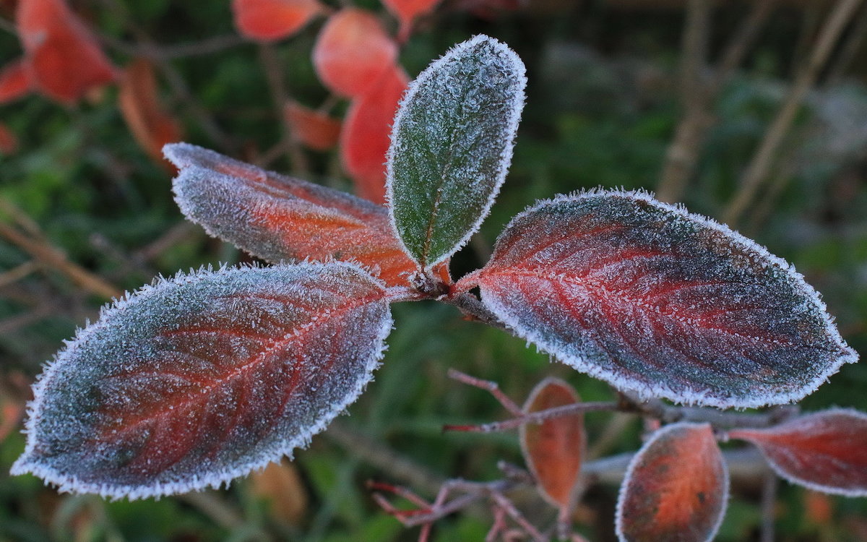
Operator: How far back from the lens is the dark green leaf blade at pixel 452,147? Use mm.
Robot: 142 millimetres
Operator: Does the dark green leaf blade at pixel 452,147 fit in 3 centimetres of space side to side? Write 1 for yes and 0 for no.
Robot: 1
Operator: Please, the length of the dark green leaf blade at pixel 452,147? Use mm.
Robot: 33 millimetres
